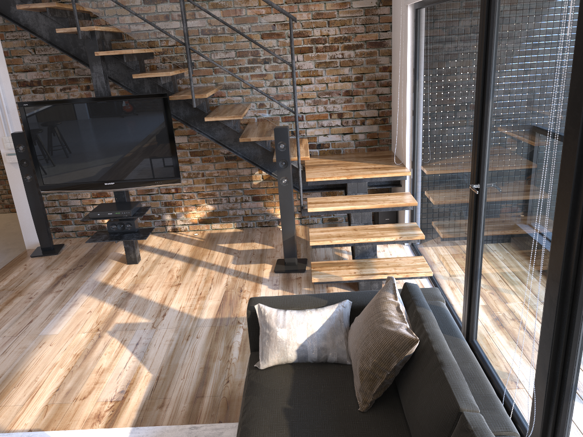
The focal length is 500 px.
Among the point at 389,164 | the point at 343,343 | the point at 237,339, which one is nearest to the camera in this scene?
the point at 343,343

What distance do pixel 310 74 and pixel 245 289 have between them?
86.3 inches

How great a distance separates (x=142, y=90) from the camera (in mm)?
4441

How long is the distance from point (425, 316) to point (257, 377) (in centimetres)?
82

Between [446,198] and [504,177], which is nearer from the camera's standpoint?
[504,177]

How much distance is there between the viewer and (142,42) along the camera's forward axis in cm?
383

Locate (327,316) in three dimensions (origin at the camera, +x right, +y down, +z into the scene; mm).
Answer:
(172, 430, 2403)

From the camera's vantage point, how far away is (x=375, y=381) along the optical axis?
2.08 m

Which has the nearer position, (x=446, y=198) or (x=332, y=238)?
(x=446, y=198)

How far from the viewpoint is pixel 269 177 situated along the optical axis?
5.18 m

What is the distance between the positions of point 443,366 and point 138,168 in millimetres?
3145

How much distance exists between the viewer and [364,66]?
15.8 ft

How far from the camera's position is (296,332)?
2.37 meters

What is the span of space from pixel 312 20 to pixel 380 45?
67 centimetres

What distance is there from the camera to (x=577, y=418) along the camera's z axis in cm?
191

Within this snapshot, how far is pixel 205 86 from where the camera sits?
4.80 meters

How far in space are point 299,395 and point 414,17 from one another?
312 cm

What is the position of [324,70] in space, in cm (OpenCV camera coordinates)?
(32, -149, 482)

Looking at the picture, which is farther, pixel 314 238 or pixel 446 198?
pixel 314 238

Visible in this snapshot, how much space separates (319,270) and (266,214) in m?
1.63

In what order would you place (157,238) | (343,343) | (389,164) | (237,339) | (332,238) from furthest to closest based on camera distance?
(157,238) → (389,164) → (332,238) → (237,339) → (343,343)

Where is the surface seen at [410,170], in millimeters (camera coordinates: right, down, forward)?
(1045, -489, 4422)

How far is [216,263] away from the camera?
14.9 ft
